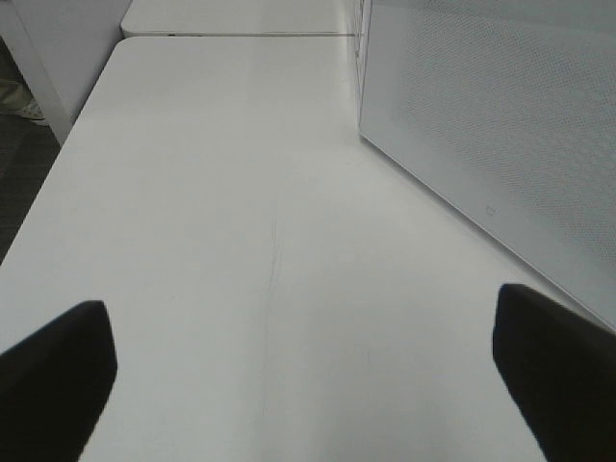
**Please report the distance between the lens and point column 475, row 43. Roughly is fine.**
36 centimetres.

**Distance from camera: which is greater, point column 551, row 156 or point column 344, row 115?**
Point column 344, row 115.

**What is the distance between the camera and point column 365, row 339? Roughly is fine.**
39 centimetres.

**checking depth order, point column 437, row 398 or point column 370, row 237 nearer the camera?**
Point column 437, row 398.

